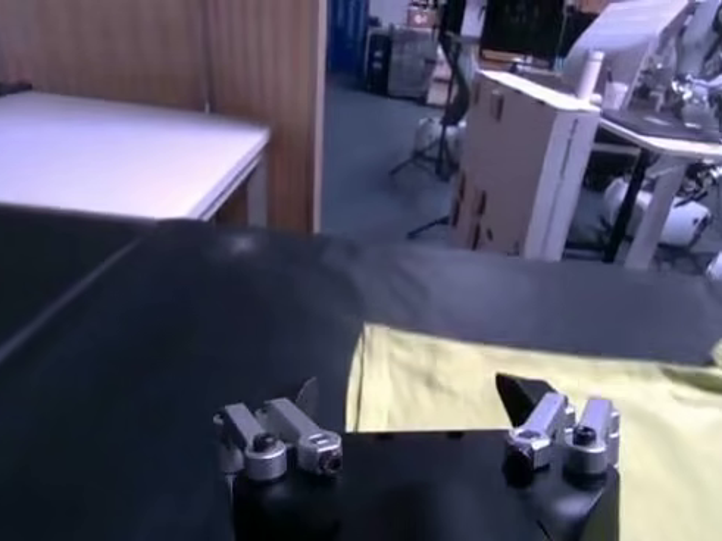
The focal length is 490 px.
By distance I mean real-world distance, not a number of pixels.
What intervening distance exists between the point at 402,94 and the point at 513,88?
5.051m

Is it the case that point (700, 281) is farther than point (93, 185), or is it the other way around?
point (93, 185)

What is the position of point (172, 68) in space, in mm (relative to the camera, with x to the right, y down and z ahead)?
(-482, -519, 1268)

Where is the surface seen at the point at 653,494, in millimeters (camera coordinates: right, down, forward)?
(188, 144, 296)

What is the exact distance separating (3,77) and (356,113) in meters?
4.066

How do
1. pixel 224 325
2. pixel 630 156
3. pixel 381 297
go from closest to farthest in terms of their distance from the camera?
pixel 224 325 → pixel 381 297 → pixel 630 156

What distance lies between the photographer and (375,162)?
143.27 inches

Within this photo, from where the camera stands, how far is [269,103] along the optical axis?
3.587ft

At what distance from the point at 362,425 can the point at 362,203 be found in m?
2.620

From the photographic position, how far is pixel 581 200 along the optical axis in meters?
3.295

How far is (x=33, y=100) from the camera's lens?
3.450ft

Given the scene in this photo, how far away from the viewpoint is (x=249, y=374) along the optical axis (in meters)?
0.371

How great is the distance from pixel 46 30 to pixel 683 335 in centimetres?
144.9

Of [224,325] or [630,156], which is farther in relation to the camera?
[630,156]

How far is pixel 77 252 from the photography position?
50.4 centimetres

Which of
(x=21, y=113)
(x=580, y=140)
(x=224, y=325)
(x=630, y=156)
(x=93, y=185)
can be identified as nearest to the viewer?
(x=224, y=325)

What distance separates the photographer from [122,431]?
314 mm

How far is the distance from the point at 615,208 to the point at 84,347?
116.97 inches

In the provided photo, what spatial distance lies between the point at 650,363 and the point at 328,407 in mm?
287

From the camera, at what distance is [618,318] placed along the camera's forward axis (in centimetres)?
47.7

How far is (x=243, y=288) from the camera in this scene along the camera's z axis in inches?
18.56

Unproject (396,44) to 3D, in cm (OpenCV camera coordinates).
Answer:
(43.0, -270.9, 578.0)

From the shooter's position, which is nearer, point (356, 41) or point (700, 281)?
point (700, 281)
